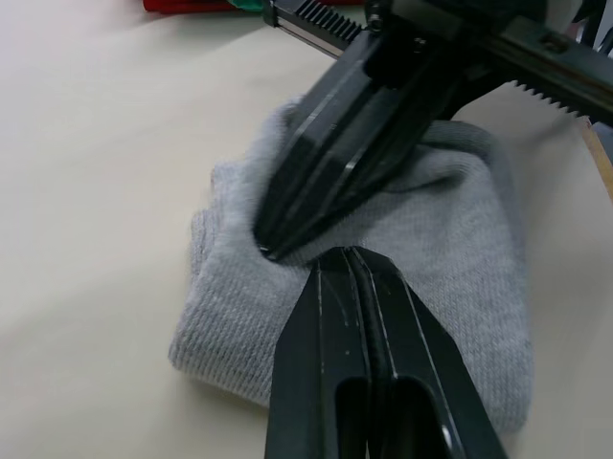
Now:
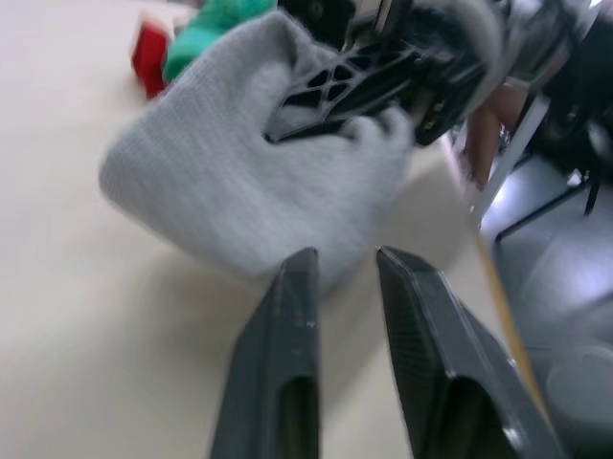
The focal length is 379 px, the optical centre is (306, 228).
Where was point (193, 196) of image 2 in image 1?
moved
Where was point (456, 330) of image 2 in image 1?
on the gripper
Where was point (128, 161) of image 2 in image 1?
moved
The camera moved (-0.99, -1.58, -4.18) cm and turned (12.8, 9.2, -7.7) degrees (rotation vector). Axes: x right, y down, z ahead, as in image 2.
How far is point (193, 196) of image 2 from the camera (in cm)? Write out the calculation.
Same point in image 1: it moved, so can't triangulate
Estimated depth ≈ 10.8 cm
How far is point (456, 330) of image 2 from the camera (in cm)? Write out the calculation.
Same point in image 1: it moves with the camera, so can't triangulate
Estimated depth ≈ 6.3 cm
